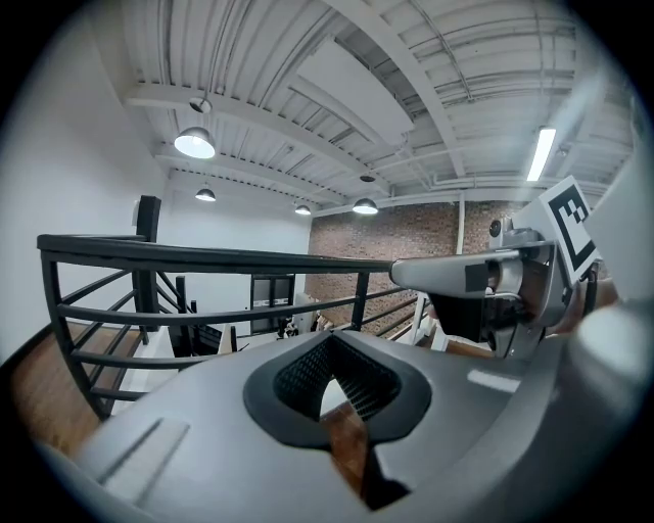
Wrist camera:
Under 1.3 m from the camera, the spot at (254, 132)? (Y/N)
N
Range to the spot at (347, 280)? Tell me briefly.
The camera is 5.08 m from the spot at (347, 280).
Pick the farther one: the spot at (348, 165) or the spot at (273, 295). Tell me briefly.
It would be the spot at (273, 295).
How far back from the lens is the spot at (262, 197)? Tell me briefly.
I'd say 5.22 m.
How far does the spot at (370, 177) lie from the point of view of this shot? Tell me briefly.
It's about 2.64 m away.
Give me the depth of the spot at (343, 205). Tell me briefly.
Somewhere near 5.36 m.
